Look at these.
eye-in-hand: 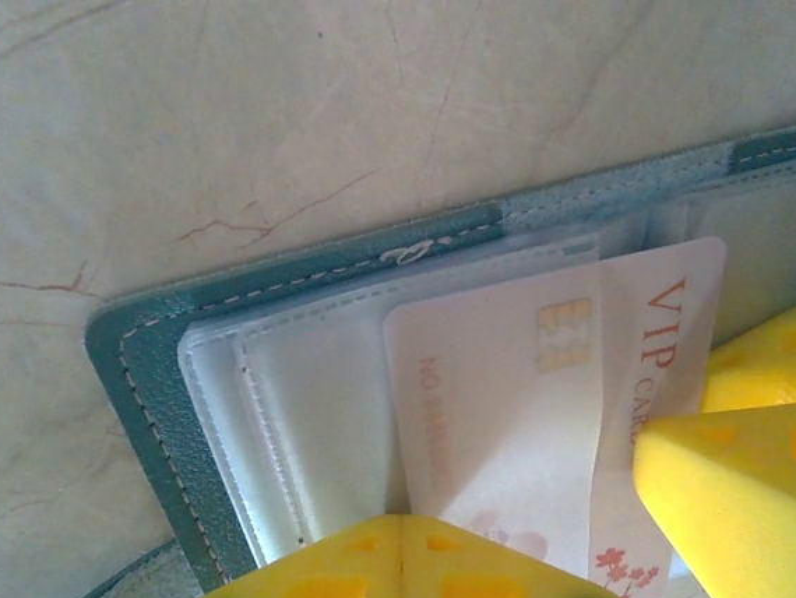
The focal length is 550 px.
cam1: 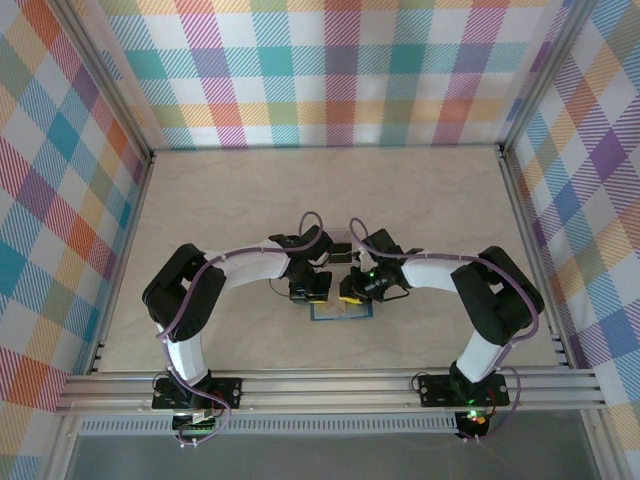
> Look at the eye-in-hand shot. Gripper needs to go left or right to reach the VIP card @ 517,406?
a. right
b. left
a.
